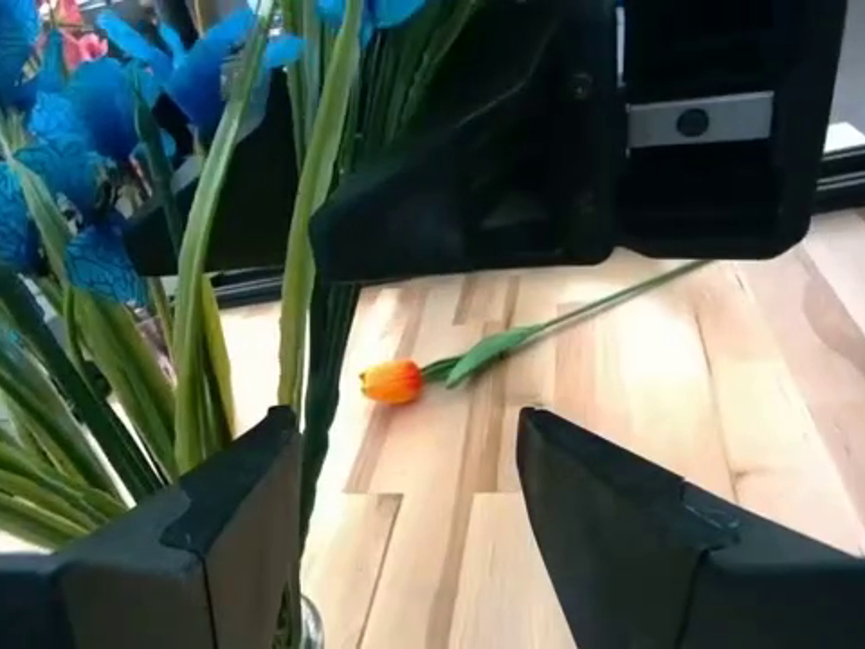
How far forward until the jaws are level with the orange bud in millimetres? Leave out the unit. 288
